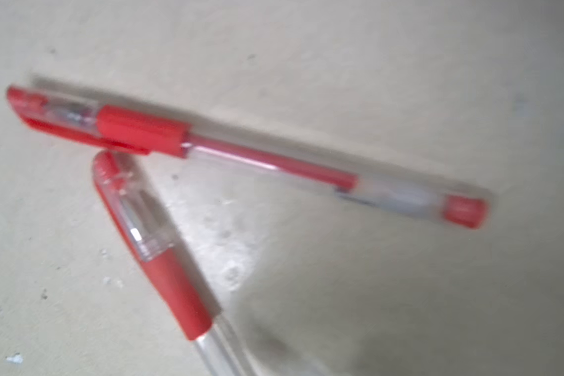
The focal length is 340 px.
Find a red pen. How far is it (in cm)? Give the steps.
Location: (149, 235)
Edges: (194, 344), (228, 323)
Size in the image = sqrt((228 - 194)^2 + (344 - 323)^2) = 40 px
Real size: about 1.4 cm
Depth = focal length * real size / size in the image = 340 * 1.4 / 40 = 11.9 cm
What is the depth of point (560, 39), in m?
0.080
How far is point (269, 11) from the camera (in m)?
0.095
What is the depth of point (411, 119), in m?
0.092
